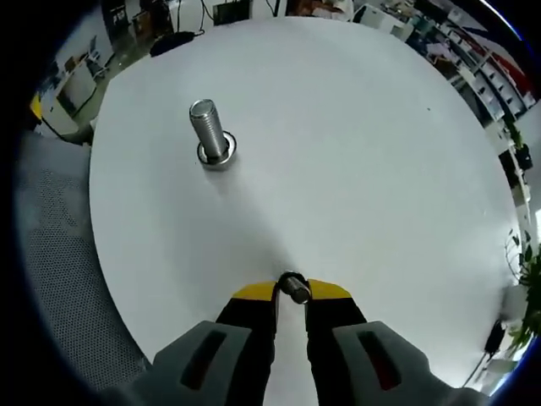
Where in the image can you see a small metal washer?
[294,285]

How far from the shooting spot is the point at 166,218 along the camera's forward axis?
0.461ft

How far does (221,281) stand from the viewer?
0.132 meters

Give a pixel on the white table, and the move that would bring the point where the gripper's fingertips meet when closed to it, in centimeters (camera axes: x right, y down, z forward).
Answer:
[355, 152], offset (6.9, -11.1, 5.5)

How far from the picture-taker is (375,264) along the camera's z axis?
149 mm

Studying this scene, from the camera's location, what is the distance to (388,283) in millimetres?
145

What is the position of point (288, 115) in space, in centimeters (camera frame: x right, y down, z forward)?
(0.6, -10.0, 18.7)

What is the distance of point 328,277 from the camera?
14.2 centimetres

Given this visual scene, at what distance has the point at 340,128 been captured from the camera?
0.190 metres

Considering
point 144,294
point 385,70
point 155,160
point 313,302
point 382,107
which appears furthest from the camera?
point 385,70

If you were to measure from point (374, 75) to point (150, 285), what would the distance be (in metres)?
0.467

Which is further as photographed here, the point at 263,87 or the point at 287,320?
the point at 263,87

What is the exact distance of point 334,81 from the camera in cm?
22.1

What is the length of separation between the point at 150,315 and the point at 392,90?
0.484m

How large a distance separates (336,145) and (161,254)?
20.8 cm

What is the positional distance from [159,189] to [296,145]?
14.7 cm

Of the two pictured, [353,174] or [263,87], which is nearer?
[353,174]

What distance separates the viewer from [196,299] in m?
0.124

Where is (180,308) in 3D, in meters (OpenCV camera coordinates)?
(-0.091, 0.094, 0.119)

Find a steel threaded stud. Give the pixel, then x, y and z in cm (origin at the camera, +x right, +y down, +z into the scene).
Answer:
(207, 133), at (-5.5, -5.1, 11.5)
